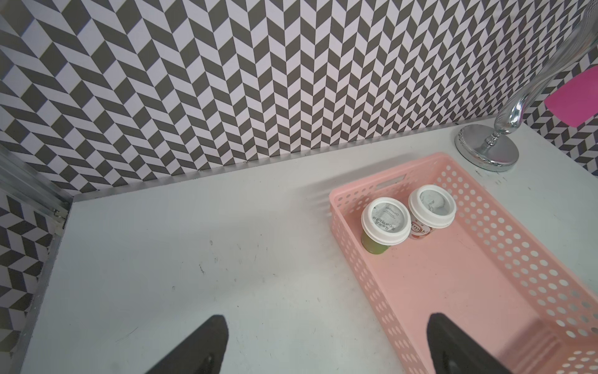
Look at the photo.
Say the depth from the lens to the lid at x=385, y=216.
321 millimetres
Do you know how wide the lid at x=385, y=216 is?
69 millimetres
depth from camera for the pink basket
358 millimetres
